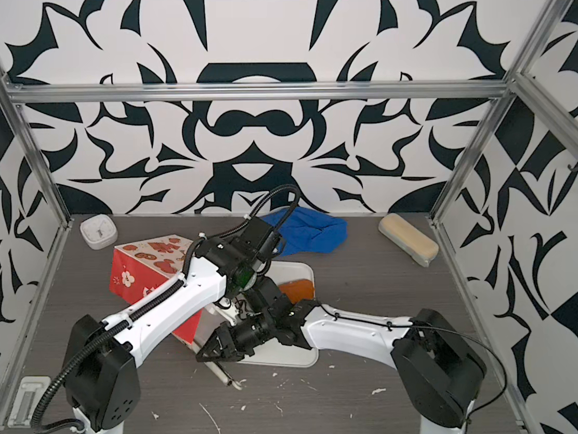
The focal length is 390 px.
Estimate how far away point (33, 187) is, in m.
1.119
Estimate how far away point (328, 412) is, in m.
0.854
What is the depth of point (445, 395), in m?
0.485
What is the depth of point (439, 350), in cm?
55.1
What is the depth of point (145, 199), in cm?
122.8
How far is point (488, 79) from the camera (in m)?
0.945
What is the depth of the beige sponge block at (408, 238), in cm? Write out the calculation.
True size ~ 18.8 cm
Edges: (380, 218), (435, 258)
Size in pixels = sqrt((435 - 380)**2 + (258 - 218)**2) = 68 px
Depth = focal length * true size / size in pixels = 390 * 18.8 / 68 = 107.8 cm
